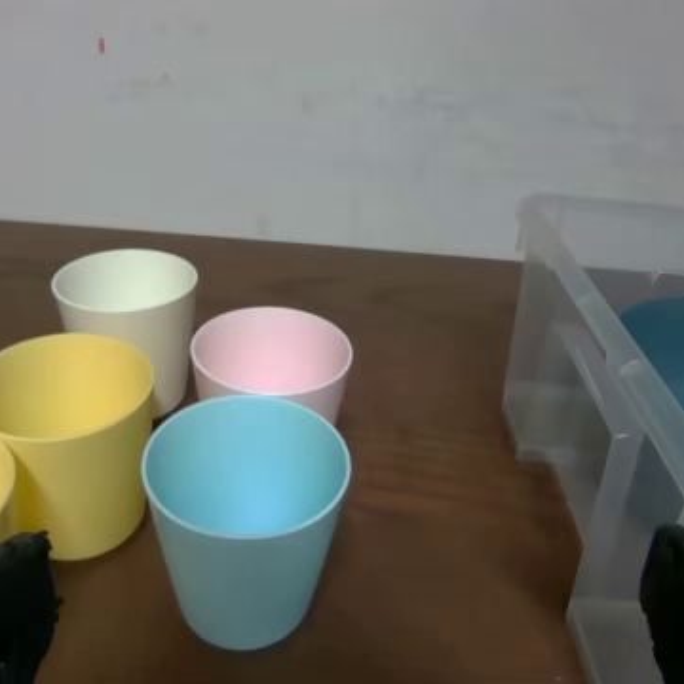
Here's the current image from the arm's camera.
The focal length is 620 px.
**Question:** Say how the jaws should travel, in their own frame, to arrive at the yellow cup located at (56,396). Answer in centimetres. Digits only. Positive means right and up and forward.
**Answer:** (-14.3, -9.0, 19.8)

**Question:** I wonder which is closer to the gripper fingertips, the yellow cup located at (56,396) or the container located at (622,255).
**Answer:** yellow cup

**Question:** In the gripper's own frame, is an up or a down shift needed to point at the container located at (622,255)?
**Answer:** down

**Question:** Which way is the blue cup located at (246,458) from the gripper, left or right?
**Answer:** left

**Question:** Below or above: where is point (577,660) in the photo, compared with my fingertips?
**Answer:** below

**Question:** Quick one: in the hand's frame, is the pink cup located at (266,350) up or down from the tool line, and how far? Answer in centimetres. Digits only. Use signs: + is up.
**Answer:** -9.4

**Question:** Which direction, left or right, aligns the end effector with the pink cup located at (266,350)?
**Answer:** left

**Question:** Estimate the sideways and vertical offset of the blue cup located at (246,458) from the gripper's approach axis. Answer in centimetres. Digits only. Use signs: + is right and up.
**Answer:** (-4.1, -9.7)

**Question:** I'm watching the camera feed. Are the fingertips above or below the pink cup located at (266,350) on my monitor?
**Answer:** below

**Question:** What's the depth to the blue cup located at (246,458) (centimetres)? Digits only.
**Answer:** 27.9

